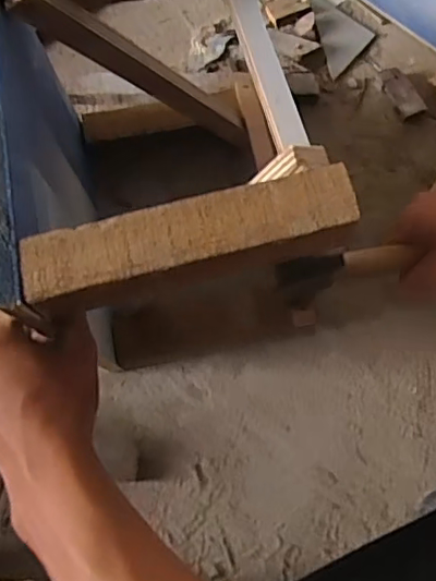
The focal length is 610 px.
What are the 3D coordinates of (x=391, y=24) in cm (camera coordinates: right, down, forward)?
(21.8, -33.3, 71.7)

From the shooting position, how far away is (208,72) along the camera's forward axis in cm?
69.1

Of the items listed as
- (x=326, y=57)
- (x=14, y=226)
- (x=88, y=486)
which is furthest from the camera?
(x=326, y=57)

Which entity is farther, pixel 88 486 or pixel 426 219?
pixel 426 219

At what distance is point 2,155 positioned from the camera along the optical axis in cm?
37.3

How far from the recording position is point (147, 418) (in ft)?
2.034

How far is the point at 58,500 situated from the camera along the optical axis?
1.063ft

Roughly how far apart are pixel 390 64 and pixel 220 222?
47.8 cm

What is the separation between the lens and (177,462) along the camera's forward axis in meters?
0.610

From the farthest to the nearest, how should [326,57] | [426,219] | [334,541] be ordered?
[326,57] > [334,541] > [426,219]

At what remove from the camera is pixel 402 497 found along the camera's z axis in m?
0.591

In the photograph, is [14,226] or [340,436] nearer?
[14,226]

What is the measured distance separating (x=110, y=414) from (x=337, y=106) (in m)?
0.431

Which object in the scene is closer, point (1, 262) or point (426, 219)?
point (1, 262)

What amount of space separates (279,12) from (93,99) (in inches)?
9.92

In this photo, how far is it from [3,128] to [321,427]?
1.330 feet

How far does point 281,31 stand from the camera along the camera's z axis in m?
0.706

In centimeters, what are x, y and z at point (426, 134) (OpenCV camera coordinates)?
(24.7, -18.4, 69.1)

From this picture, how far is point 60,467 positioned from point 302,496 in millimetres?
325

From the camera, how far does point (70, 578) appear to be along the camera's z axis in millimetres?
306

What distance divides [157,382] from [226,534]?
5.97 inches

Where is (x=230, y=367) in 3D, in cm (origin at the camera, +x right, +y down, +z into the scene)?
(1.4, 7.5, 63.0)

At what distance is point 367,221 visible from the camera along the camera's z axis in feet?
2.150
